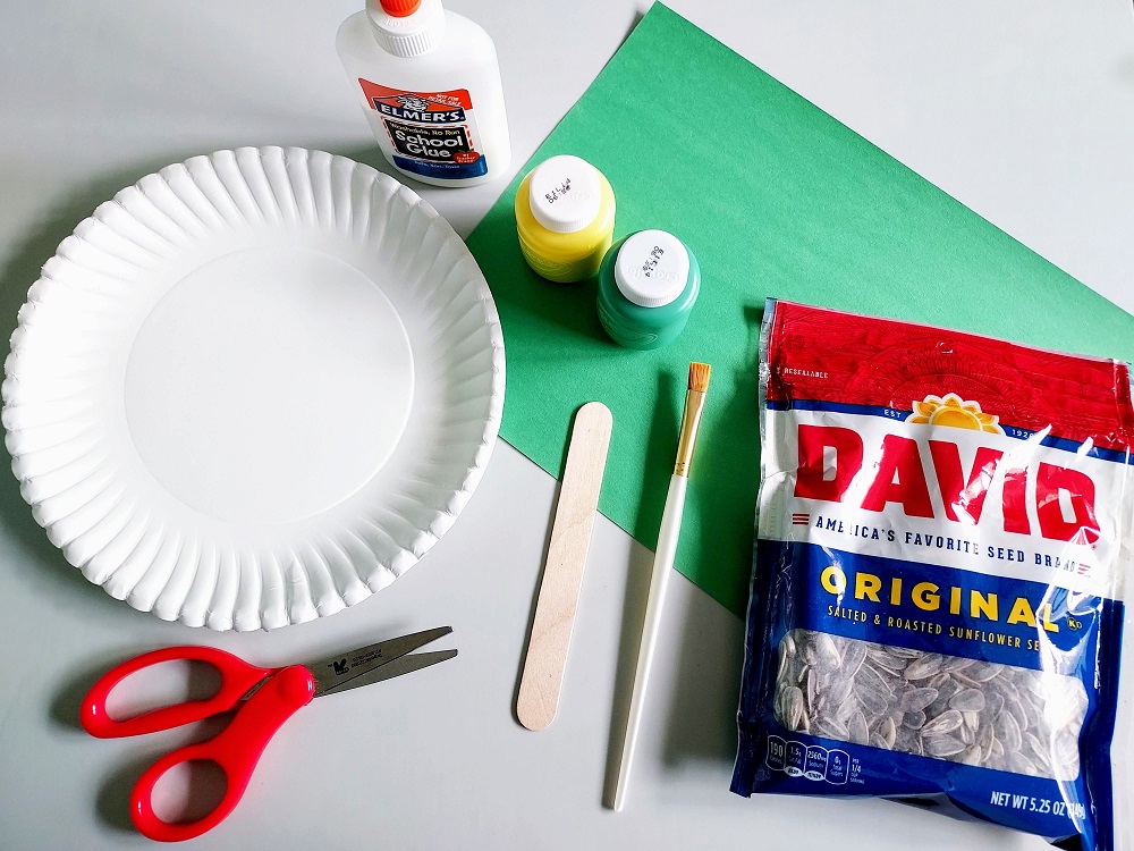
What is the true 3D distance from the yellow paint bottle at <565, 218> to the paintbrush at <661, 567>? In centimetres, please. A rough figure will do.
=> 16
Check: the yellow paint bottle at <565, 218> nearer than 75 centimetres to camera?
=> Yes.
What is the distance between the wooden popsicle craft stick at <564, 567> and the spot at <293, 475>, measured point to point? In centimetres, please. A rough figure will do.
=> 13
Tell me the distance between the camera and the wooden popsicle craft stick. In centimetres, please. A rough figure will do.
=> 41
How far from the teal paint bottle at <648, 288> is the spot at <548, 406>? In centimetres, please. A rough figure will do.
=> 8
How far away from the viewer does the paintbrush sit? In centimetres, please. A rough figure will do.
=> 40
